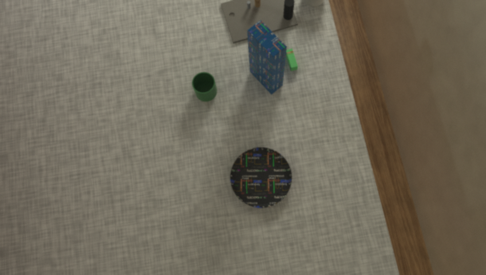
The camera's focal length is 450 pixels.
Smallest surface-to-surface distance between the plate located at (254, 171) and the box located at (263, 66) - 15.5cm
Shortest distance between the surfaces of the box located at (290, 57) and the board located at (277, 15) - 7.4cm
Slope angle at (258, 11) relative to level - 0°
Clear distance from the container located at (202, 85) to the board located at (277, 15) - 13.3cm
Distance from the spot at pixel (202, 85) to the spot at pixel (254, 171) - 28.4cm
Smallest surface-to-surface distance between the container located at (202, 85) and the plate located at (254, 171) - 17.7cm
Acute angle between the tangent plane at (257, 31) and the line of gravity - 90°
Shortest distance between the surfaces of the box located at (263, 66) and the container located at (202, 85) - 10.3cm
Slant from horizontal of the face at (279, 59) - 90°
